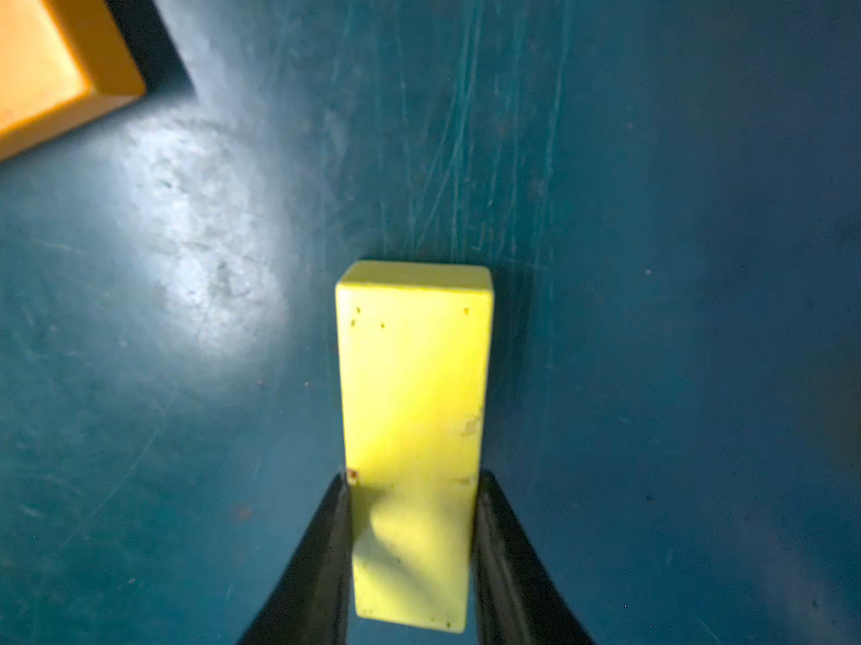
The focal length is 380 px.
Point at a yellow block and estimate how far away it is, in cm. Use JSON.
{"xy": [413, 312], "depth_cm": 7.1}
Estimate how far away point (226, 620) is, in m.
0.13
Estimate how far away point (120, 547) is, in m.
0.12
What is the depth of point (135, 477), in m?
0.11
